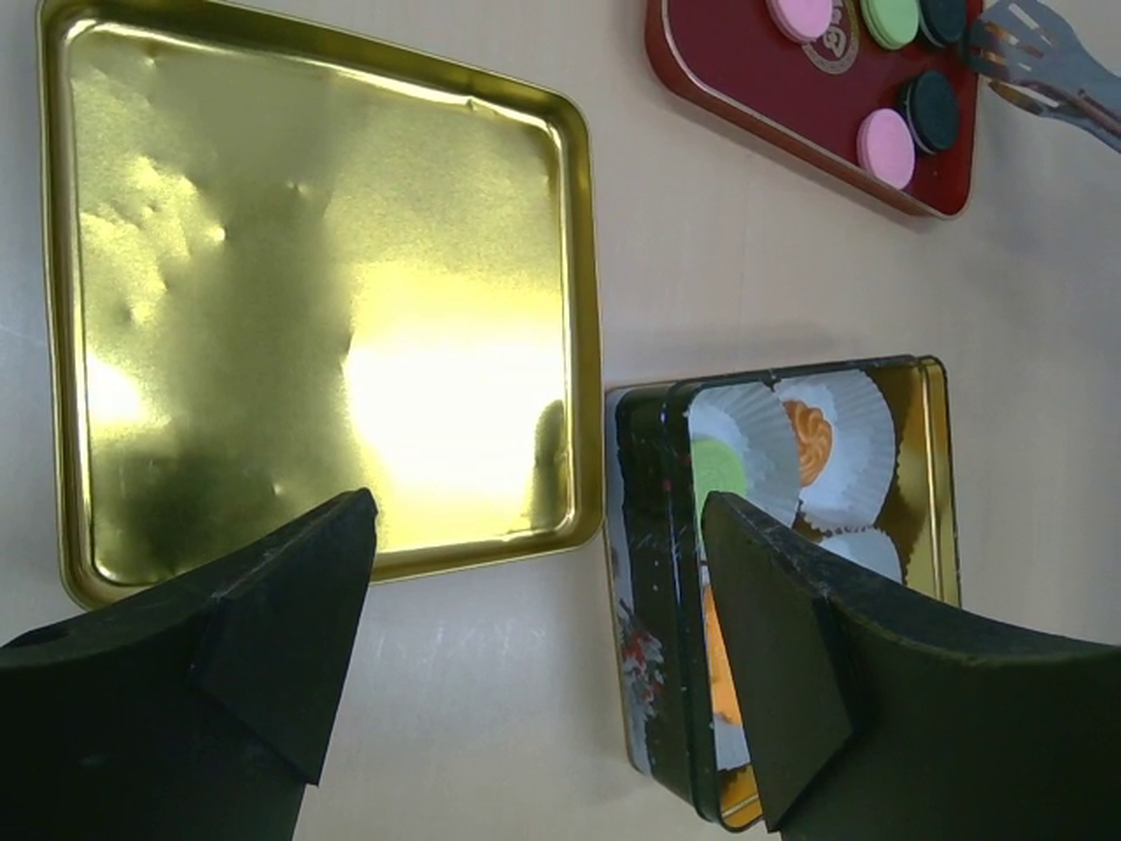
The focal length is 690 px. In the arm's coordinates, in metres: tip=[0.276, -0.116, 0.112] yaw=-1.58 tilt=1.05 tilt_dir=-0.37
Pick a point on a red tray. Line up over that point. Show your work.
Red tray: at (722, 53)
Going straight down, the gripper lands at: (393, 492)
Error right in the image ≈ 0.148 m
Error up in the image ≈ 0.197 m
Image right, in the arm's axes = (cos(yaw), sin(yaw)) = (cos(-1.58), sin(-1.58)) = (-0.009, -1.000)
Image up, in the arm's axes = (-sin(yaw), cos(yaw)) = (1.000, -0.009)
Move = error right × image right + error up × image up = 0.148 × (-0.009, -1.000) + 0.197 × (1.000, -0.009) = (0.196, -0.150) m
Target = tip + move = (0.276, -0.116) + (0.196, -0.150) = (0.472, -0.266) m
Length of the move = √(0.196² + (-0.150)²) = 0.247 m
Lined up already (within 0.02 m)? 0.247 ≥ 0.02, so no
